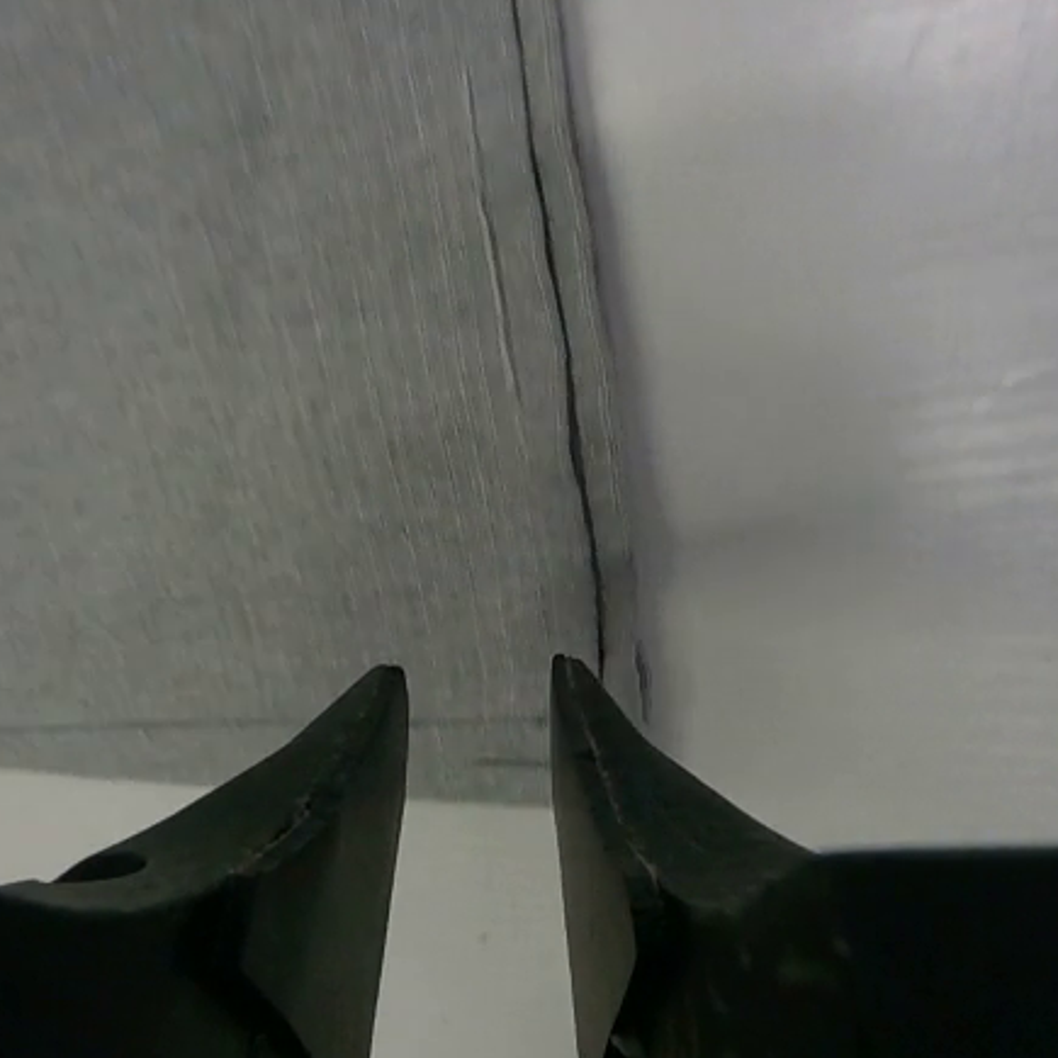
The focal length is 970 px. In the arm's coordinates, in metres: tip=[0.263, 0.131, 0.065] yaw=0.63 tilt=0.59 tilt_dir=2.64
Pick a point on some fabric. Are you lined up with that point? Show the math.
Fabric: at (169, 356)
Spot straight below the gripper: (538, 596)
Error right in the picture ≈ -0.071 m
Error up in the picture ≈ 0.044 m
Picture right, in the arm's axes = (cos(yaw), sin(yaw)) = (cos(0.63), sin(0.63)) = (0.808, 0.589)
Picture up, in the arm's axes = (-sin(yaw), cos(yaw)) = (-0.589, 0.808)
Move = error right · picture right + error up · picture up = -0.071 · (0.808, 0.589) + 0.044 · (-0.589, 0.808) = (-0.083, -0.006) m
New position = tip + move = (0.263, 0.131) + (-0.083, -0.006) = (0.180, 0.125) m
Length of the move = √((-0.083)² + (-0.006)²) = 0.083 m
Lined up (within 0.02 m)? 0.083 ≥ 0.02, so no
